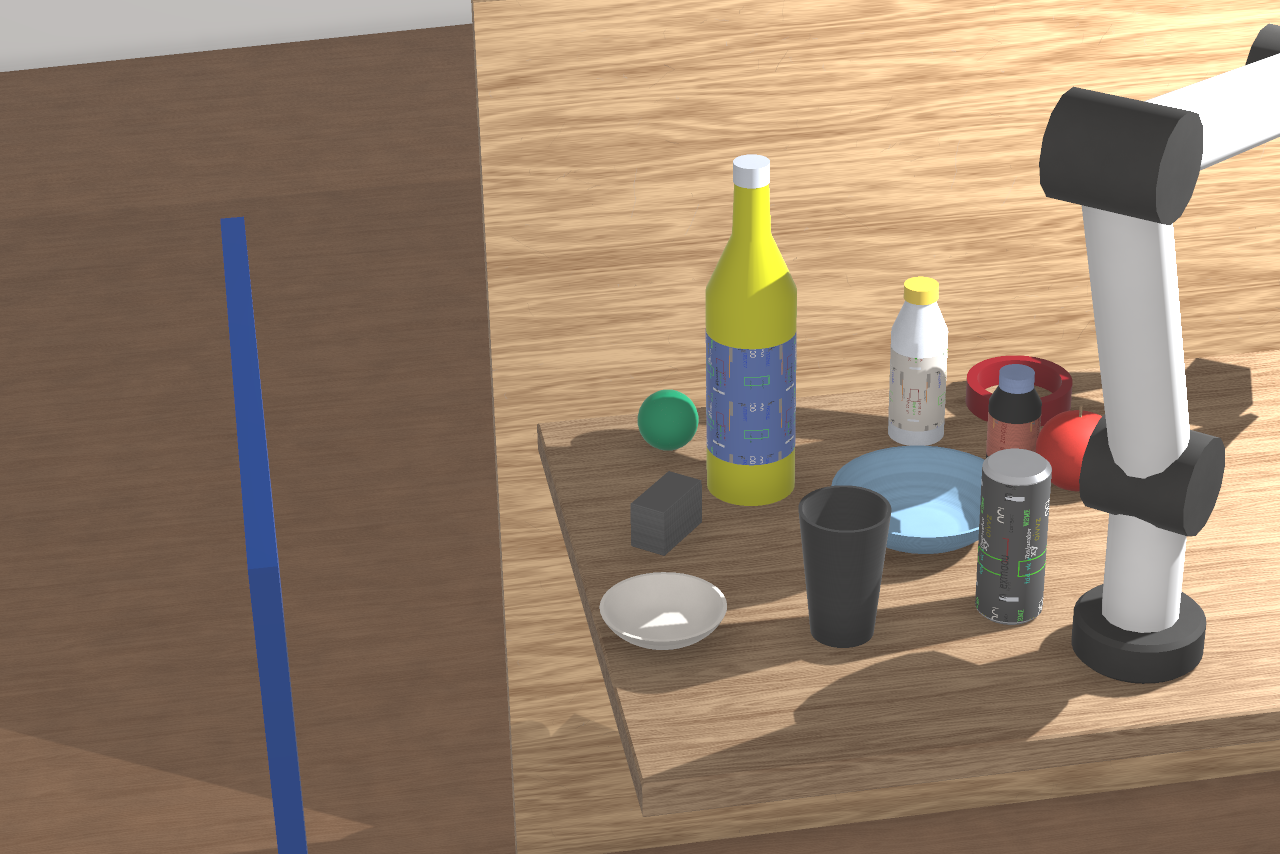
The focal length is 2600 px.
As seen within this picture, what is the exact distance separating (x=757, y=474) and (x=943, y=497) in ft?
0.52

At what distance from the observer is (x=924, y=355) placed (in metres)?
2.25

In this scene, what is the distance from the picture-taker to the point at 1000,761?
6.288 ft

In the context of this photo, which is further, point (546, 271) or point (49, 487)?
point (49, 487)

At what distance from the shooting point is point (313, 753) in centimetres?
313.2

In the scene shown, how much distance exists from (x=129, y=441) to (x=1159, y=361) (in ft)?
7.53

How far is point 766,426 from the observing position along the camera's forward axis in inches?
85.72

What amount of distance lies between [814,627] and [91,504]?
1.87m

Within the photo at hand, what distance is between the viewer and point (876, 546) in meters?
1.98

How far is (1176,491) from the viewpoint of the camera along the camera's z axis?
188.6 cm

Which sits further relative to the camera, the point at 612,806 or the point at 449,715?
the point at 449,715

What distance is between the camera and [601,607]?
2.03 meters

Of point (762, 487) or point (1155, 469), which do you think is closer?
point (1155, 469)

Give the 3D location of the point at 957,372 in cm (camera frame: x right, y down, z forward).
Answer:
(33.4, -5.7, 273.1)

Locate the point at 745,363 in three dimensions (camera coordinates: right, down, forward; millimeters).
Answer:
(87, -52, 2147)

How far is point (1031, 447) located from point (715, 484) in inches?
10.78

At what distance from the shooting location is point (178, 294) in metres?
4.25
